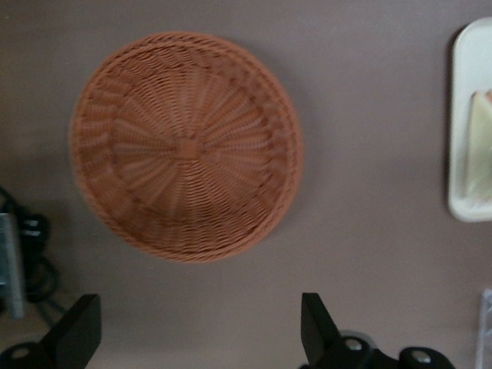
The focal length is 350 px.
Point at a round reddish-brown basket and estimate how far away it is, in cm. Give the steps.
Pixel: (187, 150)
Endpoints: (94, 72), (279, 220)
Span in pixels = sqrt((279 - 94)^2 + (220 - 72)^2) = 237 px
Actual span: about 29.1 cm
Distance = focal length * actual span / span in pixels = 350 * 29.1 / 237 = 43.0 cm
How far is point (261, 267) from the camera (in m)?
0.528
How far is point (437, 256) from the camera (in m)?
0.513
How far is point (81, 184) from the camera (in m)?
0.454
